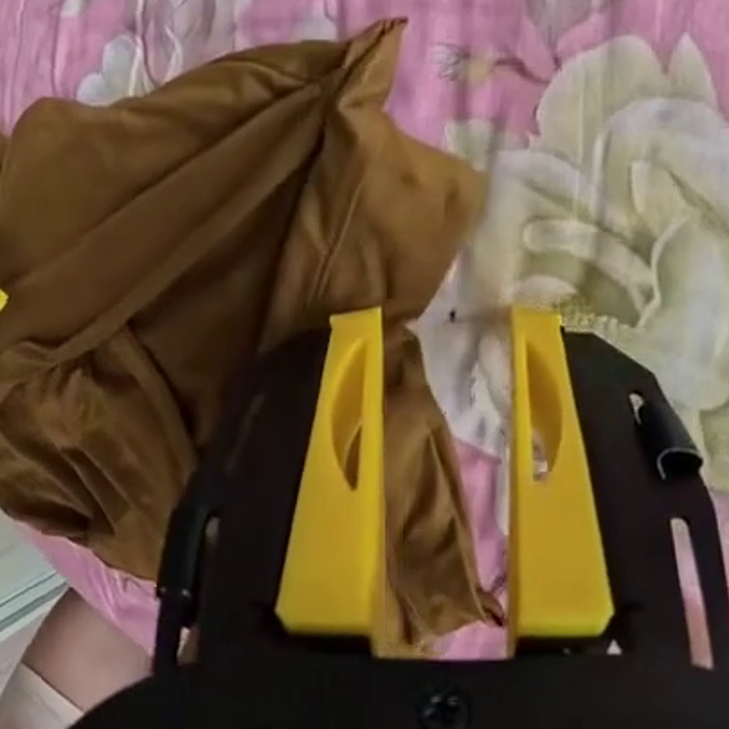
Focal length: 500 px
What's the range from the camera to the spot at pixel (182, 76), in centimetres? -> 21.5 centimetres
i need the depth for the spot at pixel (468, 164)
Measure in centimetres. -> 17.1 centimetres
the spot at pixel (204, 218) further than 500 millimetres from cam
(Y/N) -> N
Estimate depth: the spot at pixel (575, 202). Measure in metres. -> 0.156 metres
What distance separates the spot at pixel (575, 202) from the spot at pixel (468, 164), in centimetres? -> 4.1 centimetres
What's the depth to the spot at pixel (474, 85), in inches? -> 6.4 inches
